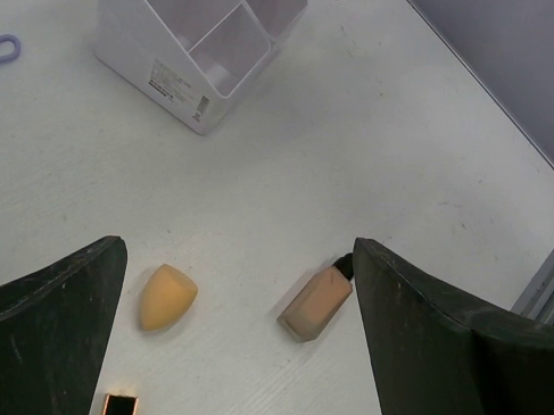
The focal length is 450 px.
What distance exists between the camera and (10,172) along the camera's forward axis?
14.40 inches

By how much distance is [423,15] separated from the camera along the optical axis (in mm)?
755

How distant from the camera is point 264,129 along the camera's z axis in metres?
0.493

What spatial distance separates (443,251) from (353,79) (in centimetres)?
24.4

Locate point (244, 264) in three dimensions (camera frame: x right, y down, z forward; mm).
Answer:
(-31, 53, 422)

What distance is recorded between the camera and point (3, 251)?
0.341 metres

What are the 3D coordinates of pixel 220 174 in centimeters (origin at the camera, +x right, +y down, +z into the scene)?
(-5.8, -3.3, 44.8)

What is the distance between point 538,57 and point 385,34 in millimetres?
239

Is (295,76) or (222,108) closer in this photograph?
(222,108)

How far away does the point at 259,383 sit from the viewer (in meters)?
0.386

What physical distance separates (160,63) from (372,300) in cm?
33.8

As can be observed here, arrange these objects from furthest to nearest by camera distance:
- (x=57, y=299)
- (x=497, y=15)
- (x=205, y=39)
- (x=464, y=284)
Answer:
(x=497, y=15) > (x=464, y=284) > (x=205, y=39) > (x=57, y=299)

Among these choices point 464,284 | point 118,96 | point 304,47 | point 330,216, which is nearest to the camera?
point 118,96

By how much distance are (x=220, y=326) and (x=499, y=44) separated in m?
0.621

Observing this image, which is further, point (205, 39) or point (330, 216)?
point (330, 216)

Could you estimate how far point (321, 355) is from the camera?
1.375ft

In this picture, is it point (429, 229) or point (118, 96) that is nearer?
point (118, 96)

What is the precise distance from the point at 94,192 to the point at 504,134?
57.6 centimetres

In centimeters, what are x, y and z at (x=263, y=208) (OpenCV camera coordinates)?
(-1.4, 0.1, 45.4)

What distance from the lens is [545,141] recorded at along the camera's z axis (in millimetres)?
727

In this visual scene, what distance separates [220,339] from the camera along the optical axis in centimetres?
38.6

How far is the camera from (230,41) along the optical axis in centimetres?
45.5

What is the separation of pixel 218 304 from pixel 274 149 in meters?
0.181
